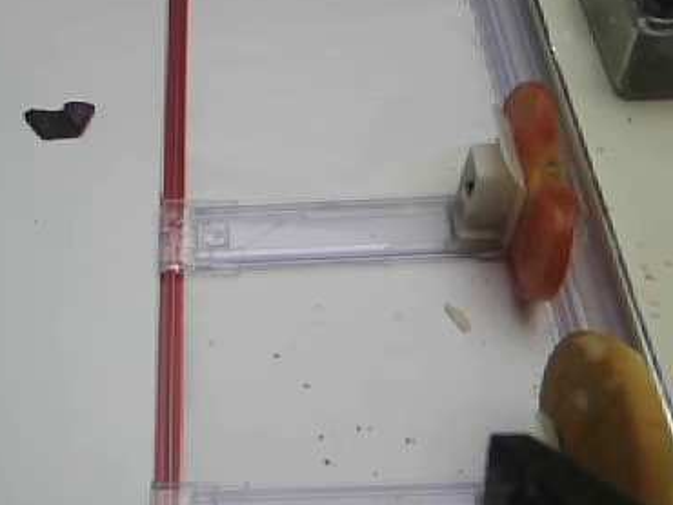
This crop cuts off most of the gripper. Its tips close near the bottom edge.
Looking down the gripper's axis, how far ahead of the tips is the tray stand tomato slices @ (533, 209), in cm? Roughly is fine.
About 23 cm, forward only.
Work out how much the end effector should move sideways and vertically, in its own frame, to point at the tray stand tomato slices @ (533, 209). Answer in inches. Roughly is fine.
It's 5 in to the right and 1 in down in the gripper's frame.
